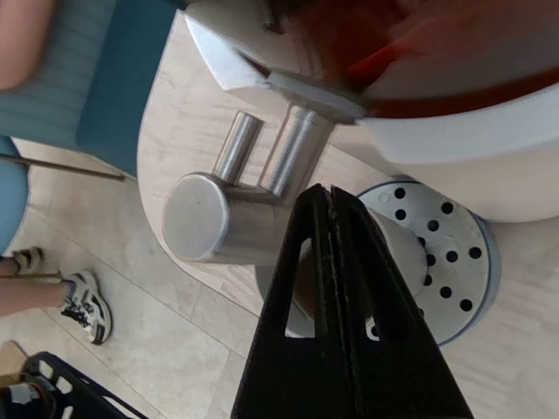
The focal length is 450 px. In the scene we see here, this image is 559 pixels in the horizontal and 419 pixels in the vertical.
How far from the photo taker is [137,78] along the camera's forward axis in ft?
3.225

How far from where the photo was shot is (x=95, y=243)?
1.861 meters

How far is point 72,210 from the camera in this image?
77.60 inches

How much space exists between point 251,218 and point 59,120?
3.561 ft

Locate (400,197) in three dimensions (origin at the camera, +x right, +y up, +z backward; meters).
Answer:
(0.093, 0.009, -0.346)

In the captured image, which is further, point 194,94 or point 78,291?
point 78,291

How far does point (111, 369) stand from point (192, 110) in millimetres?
1559

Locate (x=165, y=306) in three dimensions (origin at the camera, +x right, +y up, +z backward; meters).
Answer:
(-0.402, -0.344, -1.598)

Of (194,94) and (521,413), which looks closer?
(521,413)

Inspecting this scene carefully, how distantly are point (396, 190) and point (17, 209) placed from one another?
1.424 m

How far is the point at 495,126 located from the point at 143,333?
1.697 m

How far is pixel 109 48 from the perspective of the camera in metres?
1.061

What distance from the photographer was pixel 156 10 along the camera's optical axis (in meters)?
0.962

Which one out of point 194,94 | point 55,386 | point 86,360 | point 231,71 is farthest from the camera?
point 86,360

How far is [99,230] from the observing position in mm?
1848

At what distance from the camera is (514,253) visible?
0.321m

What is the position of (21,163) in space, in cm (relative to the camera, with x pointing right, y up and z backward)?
(-79.6, 14.2, -140.9)

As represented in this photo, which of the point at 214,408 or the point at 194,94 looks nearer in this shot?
the point at 194,94

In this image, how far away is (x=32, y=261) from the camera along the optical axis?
2096mm

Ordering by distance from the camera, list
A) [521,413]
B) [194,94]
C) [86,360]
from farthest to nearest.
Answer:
1. [86,360]
2. [194,94]
3. [521,413]

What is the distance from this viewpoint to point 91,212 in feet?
6.195

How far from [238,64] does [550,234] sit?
257mm

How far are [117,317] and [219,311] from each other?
1.728 feet
